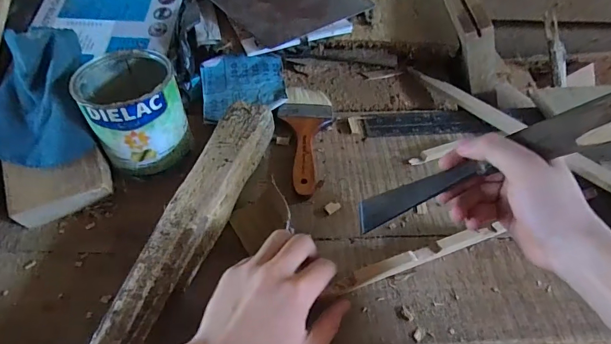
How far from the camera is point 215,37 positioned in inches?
21.30

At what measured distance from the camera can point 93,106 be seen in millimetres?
366

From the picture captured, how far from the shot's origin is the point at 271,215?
405mm

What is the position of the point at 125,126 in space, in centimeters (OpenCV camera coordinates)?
(-17.9, -4.5, 38.6)

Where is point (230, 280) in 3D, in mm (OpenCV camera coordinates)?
(-58, 83, 298)

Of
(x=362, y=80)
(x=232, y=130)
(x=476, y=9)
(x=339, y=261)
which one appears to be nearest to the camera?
(x=339, y=261)

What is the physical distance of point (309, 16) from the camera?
1.804ft

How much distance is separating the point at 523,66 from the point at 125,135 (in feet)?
2.744

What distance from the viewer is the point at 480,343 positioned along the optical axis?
0.330 metres

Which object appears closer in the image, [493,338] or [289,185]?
[493,338]

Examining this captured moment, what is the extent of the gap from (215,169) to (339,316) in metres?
0.186

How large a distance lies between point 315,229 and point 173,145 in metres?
0.184

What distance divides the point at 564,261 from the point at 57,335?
410mm

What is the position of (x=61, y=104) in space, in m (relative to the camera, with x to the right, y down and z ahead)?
(-0.253, -0.070, 0.404)

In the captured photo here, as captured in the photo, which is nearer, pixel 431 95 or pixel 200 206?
pixel 200 206

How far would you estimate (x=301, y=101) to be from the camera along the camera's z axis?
51.7 cm

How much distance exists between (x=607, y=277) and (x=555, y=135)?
98 millimetres

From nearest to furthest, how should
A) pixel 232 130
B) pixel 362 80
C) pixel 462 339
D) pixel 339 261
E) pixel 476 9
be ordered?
pixel 462 339 < pixel 339 261 < pixel 232 130 < pixel 476 9 < pixel 362 80

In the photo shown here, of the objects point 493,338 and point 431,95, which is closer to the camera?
point 493,338

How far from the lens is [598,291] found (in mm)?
254

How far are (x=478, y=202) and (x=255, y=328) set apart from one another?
0.209 meters

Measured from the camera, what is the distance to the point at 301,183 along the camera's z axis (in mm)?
431

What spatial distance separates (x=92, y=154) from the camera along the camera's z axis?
1.358ft
